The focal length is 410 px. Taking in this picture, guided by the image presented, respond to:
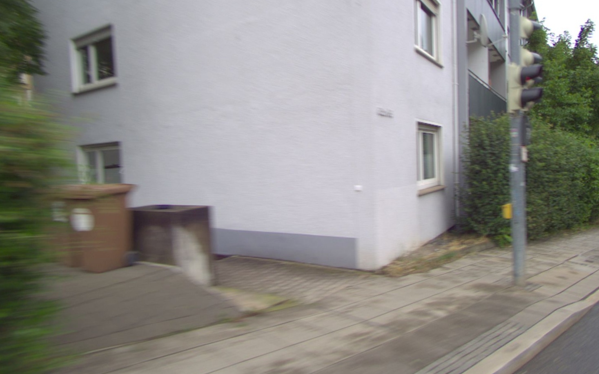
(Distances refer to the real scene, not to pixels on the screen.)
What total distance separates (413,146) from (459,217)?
2921 millimetres

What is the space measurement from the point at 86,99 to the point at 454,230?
33.1ft

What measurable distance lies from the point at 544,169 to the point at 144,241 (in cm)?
875

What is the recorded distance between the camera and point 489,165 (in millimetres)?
8539

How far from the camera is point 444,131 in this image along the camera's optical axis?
31.7ft

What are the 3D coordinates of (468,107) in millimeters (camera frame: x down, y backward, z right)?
(-1993, -10416, 4377)

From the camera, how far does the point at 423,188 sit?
853 centimetres

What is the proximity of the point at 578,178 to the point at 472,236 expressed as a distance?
4.75 metres

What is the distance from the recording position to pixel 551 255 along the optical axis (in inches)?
303

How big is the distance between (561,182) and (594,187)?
299cm

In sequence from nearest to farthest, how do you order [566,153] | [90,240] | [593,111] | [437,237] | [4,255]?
[90,240] → [4,255] → [437,237] → [566,153] → [593,111]

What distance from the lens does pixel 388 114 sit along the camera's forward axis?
6624 mm

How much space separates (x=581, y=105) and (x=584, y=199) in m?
4.84

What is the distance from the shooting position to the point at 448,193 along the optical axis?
32.5 feet

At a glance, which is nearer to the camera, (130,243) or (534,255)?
(130,243)

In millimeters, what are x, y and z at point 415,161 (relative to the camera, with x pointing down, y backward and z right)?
(-482, -7764, 2230)

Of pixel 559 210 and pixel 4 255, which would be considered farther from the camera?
pixel 559 210

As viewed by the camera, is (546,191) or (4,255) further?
(546,191)

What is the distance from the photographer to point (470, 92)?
10636 millimetres

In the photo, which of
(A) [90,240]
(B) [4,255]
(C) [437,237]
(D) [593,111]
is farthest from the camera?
(D) [593,111]

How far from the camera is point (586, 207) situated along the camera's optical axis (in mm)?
11958

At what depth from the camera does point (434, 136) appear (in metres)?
9.61

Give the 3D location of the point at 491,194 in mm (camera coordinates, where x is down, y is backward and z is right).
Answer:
(151, -8579, 4087)
